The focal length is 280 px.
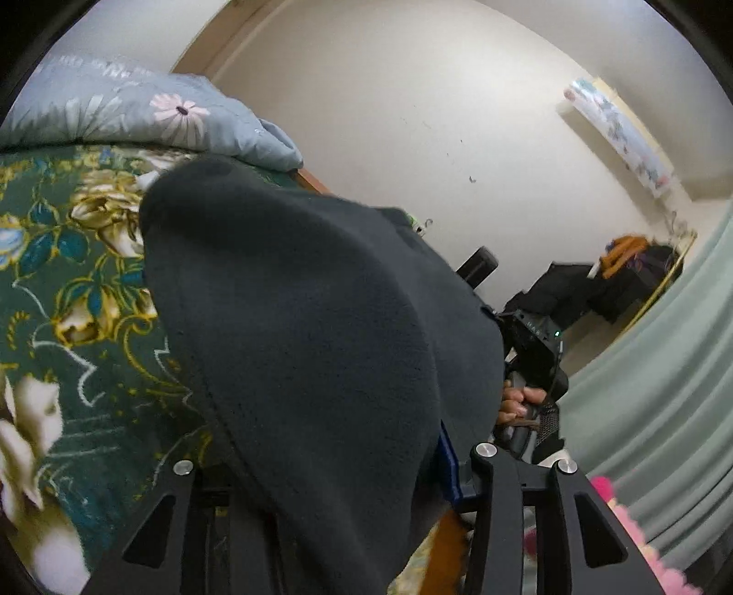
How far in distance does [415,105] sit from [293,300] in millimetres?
1955

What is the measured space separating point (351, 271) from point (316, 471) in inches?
2.85

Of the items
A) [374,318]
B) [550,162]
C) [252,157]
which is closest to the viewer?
[374,318]

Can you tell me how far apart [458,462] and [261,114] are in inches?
101.58

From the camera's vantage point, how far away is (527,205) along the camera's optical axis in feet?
4.638

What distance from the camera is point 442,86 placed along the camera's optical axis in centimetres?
132.9

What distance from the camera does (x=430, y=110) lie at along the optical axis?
140.9 cm

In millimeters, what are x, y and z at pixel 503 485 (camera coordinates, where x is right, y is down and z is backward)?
(38, 47, -65)

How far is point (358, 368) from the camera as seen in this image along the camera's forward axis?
9.4cm

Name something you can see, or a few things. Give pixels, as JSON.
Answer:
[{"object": "pale green curtain", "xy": [664, 365]}, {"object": "blanket", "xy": [69, 274]}, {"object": "blue pillow", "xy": [138, 110]}]

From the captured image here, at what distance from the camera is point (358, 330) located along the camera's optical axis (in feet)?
0.324

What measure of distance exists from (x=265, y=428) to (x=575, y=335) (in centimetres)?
184.0

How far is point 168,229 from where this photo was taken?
9.0 centimetres

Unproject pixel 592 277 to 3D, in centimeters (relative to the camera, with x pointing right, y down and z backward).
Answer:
(122.3, -24.8, -119.9)

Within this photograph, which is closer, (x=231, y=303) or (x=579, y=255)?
(x=231, y=303)

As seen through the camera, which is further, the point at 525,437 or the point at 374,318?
the point at 525,437

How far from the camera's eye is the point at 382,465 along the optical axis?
0.086 meters

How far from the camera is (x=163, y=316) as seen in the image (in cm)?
8.1
